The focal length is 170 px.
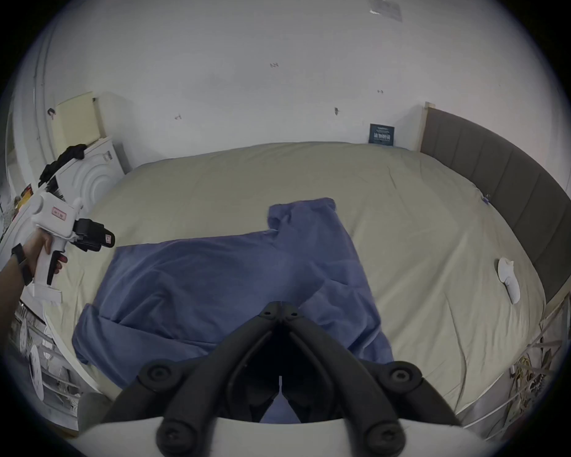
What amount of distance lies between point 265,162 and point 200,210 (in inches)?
13.50

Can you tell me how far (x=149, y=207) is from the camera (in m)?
0.49

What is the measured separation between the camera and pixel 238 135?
94.0 cm

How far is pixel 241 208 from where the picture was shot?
1.440ft

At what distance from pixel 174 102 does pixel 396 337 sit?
4.603ft

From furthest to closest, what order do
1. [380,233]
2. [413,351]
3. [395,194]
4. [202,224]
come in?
[395,194] → [202,224] → [380,233] → [413,351]

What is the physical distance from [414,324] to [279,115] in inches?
41.53

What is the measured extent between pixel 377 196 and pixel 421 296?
0.30 meters

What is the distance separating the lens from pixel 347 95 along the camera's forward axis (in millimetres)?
758

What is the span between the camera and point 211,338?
20.5cm

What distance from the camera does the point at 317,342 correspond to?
64 mm

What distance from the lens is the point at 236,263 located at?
1.001 ft

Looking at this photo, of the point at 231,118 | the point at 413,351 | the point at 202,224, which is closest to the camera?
the point at 413,351

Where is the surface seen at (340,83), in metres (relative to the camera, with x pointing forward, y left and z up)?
(0.715, -0.308, 0.798)

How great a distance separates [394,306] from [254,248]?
269 mm

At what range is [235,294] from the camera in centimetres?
26.5

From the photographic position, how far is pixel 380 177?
52.5 centimetres

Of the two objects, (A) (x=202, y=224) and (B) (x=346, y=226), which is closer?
(B) (x=346, y=226)

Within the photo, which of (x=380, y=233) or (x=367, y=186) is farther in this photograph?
(x=367, y=186)

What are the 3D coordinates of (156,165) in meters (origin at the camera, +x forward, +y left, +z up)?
(0.875, 0.827, 0.402)

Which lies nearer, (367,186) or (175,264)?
(175,264)

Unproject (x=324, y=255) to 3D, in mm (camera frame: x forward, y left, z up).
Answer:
(306, -69, -49)

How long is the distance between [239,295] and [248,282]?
0.093ft
